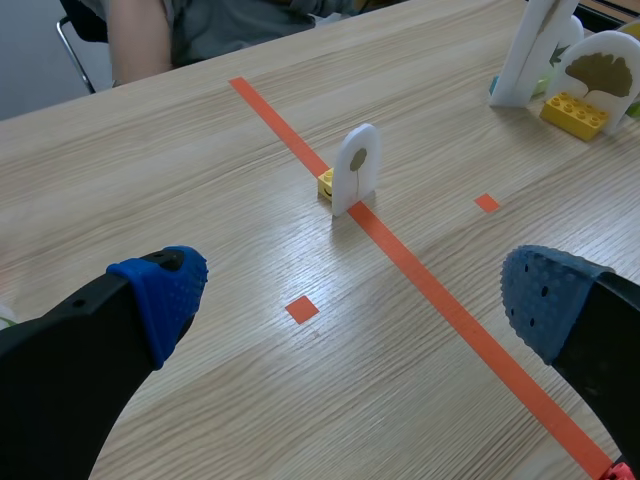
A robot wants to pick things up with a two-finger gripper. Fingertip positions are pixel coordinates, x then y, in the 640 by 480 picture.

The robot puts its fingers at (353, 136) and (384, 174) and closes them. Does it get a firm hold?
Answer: Yes

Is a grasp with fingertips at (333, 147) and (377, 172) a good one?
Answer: Yes

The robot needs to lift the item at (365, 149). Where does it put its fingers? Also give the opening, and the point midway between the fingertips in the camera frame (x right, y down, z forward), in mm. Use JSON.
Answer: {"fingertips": [[319, 177], [392, 144]], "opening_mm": 77, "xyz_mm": [29, -75, 334]}

